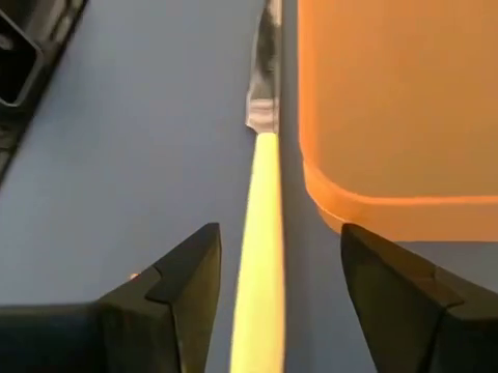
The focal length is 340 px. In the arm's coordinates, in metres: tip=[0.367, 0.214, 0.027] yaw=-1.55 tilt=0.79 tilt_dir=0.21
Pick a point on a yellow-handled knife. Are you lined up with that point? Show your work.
Yellow-handled knife: at (263, 238)
Going straight down, the gripper lands at: (289, 262)
Error right in the image: about -0.010 m
Error up in the image: about 0.008 m
Image right, in the arm's axes = (cos(yaw), sin(yaw)) = (cos(-1.55), sin(-1.55)) = (0.021, -1.000)
Image up, in the arm's axes = (-sin(yaw), cos(yaw)) = (1.000, 0.021)
Move = error right * image right + error up * image up = -0.010 * (0.021, -1.000) + 0.008 * (1.000, 0.021) = (0.008, 0.010) m
New position = tip + move = (0.367, 0.214) + (0.008, 0.010) = (0.375, 0.224) m
Distance to move = sqrt(0.008^2 + 0.010^2) = 0.013 m
Lined up (within 0.02 m)? 0.013 < 0.02, so yes
